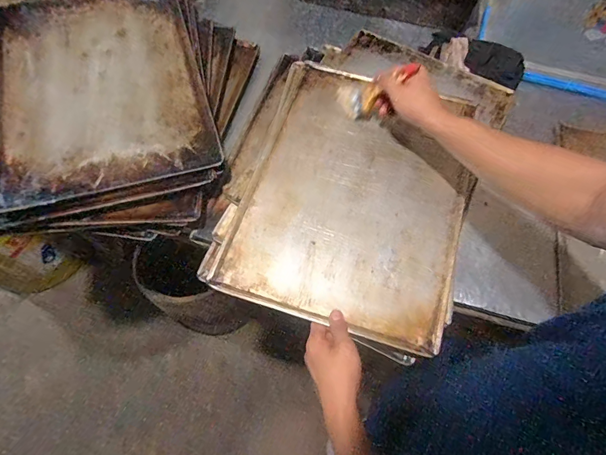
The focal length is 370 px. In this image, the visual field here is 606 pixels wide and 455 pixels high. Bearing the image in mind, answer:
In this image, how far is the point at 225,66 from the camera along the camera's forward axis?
73.6 centimetres

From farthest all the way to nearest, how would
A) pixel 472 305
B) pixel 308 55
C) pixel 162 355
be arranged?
1. pixel 162 355
2. pixel 308 55
3. pixel 472 305

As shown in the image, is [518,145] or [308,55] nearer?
[518,145]

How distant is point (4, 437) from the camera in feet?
4.016

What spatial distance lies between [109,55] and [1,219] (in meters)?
0.336

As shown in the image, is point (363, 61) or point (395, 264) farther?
point (363, 61)

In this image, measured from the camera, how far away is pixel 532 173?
43.7cm

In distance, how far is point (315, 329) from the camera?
0.497 m

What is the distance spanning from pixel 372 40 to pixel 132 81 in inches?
17.73

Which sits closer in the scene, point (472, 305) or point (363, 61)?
point (472, 305)

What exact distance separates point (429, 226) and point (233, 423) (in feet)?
3.549

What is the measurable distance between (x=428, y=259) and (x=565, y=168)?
20.8 cm

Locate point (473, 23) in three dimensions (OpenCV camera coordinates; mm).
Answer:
(372, -442, 796)

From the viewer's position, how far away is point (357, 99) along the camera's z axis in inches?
24.94

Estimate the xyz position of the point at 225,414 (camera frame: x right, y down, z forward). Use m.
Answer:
(-0.263, 0.640, 1.295)

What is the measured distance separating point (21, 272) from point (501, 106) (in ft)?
4.790

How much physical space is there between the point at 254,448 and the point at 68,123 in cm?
113.7

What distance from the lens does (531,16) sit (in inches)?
27.90

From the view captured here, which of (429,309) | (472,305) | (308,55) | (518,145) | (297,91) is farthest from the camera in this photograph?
(308,55)

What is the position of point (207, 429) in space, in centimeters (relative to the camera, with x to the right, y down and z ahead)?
(-31.7, 67.7, 126.8)

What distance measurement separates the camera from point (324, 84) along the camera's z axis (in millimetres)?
688

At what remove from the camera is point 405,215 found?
1.876 ft

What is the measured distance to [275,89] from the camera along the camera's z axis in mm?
750
